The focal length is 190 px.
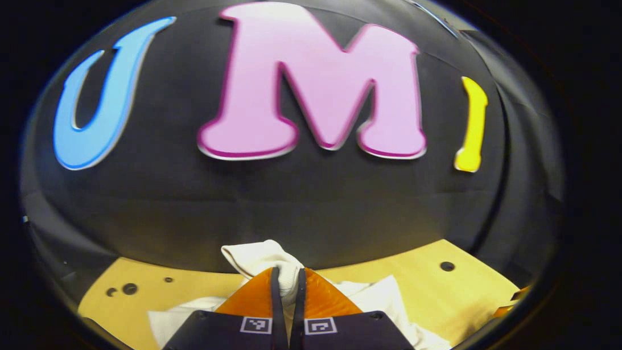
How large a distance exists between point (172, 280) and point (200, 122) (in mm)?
427

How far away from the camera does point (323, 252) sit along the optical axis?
12.86 inches

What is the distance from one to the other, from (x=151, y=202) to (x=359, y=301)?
407 mm

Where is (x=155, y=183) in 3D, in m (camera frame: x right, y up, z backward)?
(-0.227, -0.009, -0.194)

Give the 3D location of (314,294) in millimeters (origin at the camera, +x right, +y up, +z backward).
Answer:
(5, -80, -87)

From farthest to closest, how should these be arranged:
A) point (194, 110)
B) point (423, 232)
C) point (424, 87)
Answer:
point (423, 232), point (424, 87), point (194, 110)

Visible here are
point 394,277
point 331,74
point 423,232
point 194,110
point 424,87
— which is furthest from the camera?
point 423,232

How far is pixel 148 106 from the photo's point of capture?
0.513 feet

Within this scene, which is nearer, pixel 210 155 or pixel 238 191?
pixel 210 155

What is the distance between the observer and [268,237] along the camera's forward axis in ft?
0.913

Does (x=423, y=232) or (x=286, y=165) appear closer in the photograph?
(x=286, y=165)

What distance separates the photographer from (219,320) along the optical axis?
0.148ft

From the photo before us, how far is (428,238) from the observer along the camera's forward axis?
439 mm

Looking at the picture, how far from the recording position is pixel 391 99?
0.793 ft

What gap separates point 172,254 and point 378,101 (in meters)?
0.482

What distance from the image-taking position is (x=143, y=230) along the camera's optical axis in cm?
21.3

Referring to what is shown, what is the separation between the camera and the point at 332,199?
274 millimetres

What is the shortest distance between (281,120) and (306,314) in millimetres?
218

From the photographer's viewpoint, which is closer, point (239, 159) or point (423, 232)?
point (239, 159)

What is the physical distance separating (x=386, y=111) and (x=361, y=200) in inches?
6.49

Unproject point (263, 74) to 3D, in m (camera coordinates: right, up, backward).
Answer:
(-0.055, 0.145, -0.191)

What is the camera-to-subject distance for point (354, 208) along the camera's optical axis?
29.1 centimetres

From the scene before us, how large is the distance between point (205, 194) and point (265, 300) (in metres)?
0.199
